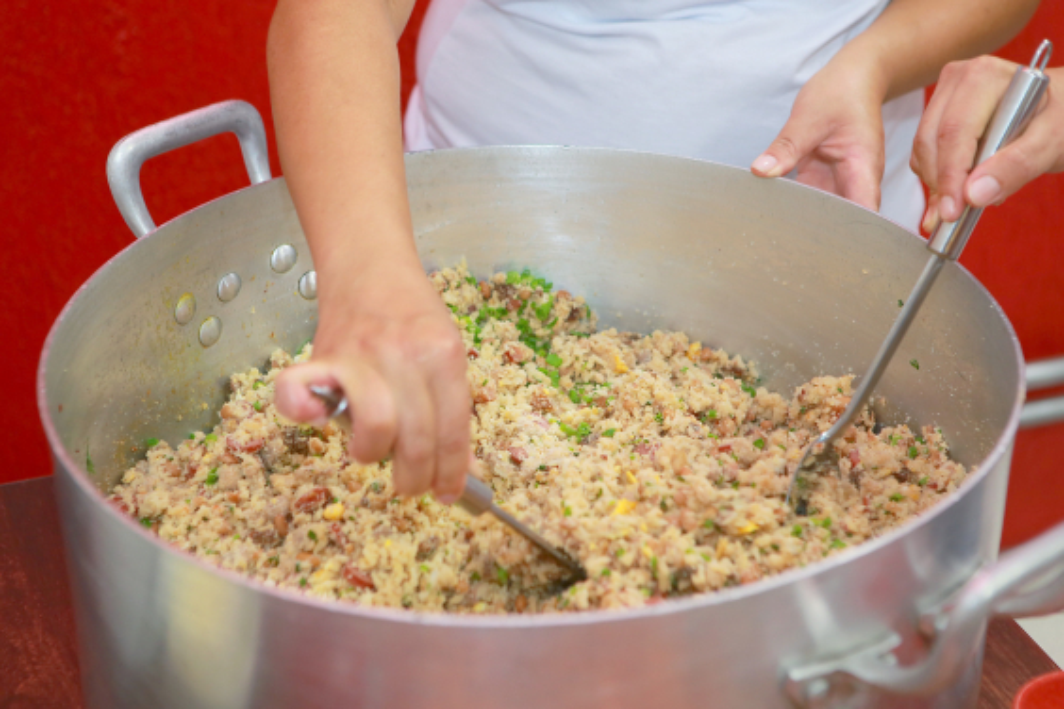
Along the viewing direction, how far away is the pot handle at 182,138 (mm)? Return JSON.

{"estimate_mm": 868}

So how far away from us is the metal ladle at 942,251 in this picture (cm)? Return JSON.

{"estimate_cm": 81}

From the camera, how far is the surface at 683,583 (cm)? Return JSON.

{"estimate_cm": 74}

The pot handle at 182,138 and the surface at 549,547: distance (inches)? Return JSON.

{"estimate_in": 14}

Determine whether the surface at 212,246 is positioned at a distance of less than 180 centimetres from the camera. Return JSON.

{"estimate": true}

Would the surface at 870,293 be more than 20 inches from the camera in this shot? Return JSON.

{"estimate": true}

